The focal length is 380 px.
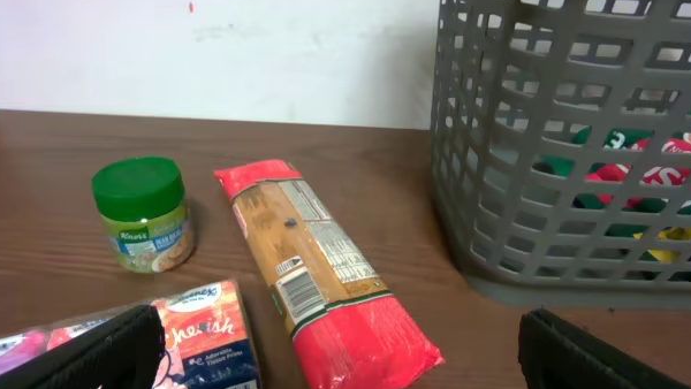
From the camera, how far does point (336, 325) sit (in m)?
0.252

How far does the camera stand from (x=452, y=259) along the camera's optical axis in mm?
361

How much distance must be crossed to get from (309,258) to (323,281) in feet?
0.091

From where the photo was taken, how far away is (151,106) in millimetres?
600

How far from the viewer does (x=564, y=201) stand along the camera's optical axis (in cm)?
24.7

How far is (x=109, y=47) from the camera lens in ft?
1.809

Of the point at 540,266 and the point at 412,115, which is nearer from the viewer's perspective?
the point at 540,266

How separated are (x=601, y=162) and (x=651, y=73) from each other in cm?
6.1

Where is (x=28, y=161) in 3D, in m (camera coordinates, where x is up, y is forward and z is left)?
(0.042, 0.467, 0.405)

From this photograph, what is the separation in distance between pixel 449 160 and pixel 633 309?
0.654 feet

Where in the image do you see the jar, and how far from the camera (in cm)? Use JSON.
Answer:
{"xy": [143, 212], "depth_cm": 28.4}

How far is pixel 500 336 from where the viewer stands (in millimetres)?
290

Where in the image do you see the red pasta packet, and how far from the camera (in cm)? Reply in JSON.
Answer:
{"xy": [314, 274], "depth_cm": 29.0}

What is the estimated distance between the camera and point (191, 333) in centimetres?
21.4

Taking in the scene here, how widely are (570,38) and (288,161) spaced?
1.224 ft

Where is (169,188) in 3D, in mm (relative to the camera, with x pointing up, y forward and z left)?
(5, 296, 140)

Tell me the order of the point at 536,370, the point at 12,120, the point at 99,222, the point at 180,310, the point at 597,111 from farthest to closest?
1. the point at 12,120
2. the point at 99,222
3. the point at 180,310
4. the point at 597,111
5. the point at 536,370

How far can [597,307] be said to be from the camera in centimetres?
31.6
